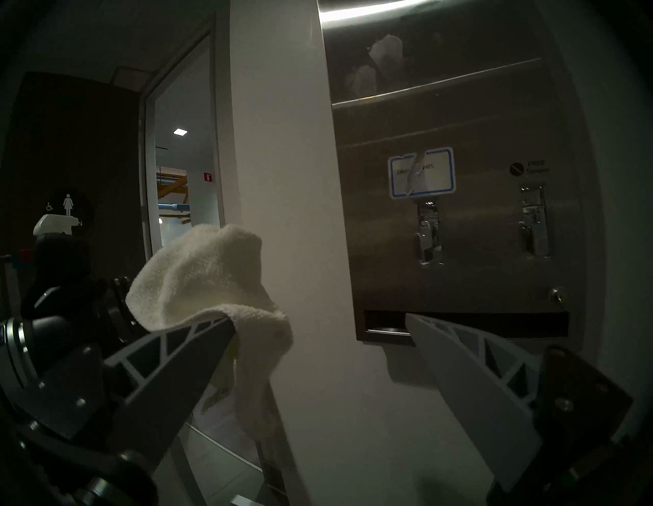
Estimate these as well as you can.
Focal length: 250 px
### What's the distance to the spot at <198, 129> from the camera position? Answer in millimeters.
2763mm

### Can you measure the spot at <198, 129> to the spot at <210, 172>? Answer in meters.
0.898m

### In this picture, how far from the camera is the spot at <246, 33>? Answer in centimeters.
54.3cm

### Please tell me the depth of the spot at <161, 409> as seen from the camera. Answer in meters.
0.061m

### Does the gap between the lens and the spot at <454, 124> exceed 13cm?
yep

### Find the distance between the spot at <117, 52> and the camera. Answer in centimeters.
109.7cm

